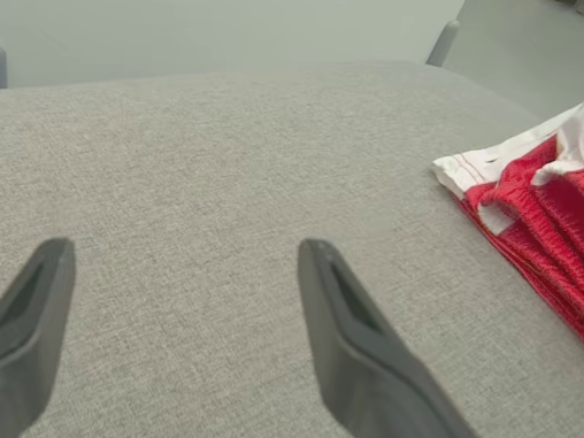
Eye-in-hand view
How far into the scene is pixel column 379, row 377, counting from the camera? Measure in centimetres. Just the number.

8.2

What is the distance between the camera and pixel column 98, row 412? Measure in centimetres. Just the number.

16.5

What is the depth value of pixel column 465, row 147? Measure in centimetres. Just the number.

42.1

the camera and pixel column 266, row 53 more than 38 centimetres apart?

yes

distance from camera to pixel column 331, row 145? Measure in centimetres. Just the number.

35.7

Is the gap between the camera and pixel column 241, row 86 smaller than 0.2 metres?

no

